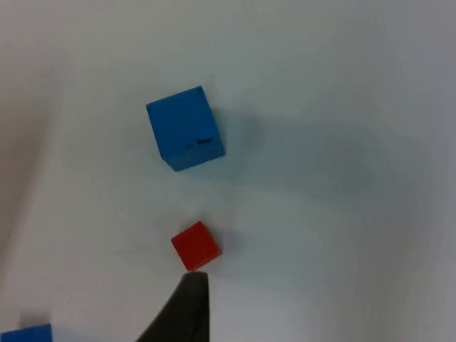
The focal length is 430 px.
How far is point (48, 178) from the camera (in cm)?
41.2
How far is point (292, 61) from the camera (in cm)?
41.3
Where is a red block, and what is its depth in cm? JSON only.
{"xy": [197, 245], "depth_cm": 35.3}
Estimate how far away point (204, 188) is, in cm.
39.2
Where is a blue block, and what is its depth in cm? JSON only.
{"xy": [186, 128], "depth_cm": 35.3}
